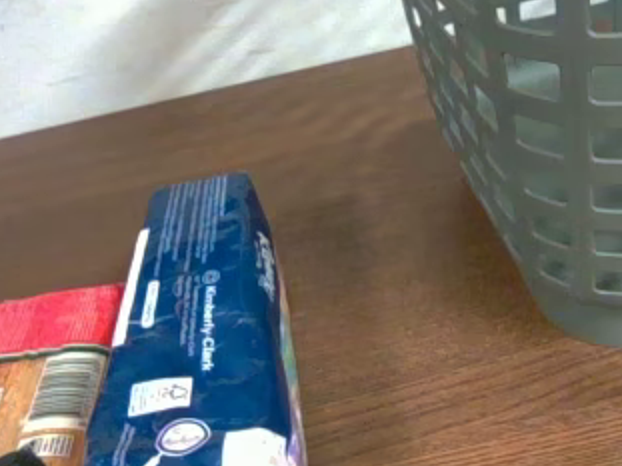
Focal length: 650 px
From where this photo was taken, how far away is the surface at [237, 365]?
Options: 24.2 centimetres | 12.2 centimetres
24.2 centimetres
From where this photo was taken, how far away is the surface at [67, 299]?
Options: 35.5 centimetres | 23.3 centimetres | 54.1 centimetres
35.5 centimetres
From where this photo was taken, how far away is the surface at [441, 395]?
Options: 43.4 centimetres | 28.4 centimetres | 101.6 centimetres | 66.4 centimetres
28.4 centimetres
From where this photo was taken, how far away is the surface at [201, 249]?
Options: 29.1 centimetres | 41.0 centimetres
29.1 centimetres
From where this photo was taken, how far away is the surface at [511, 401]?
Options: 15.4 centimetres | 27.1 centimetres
27.1 centimetres
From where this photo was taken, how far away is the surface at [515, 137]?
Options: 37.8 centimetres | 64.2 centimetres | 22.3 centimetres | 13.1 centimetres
22.3 centimetres
